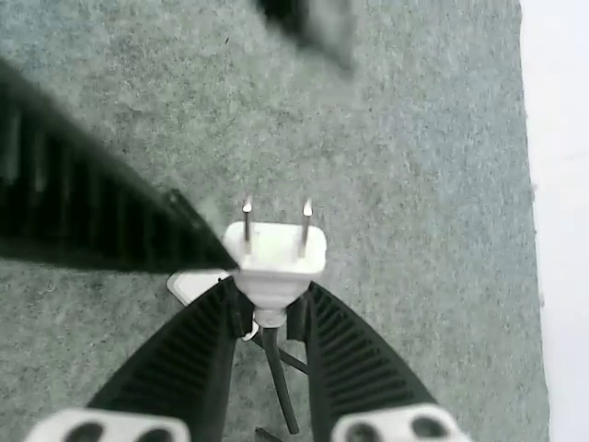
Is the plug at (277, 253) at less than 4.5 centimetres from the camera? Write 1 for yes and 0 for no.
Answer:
0
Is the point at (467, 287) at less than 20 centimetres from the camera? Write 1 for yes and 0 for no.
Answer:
0
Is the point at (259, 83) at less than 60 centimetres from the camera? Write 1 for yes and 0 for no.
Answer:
1
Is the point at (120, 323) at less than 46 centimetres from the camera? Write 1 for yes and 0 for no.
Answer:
1
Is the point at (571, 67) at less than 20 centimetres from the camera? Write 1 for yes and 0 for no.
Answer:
0
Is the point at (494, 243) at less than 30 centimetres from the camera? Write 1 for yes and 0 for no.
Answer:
0
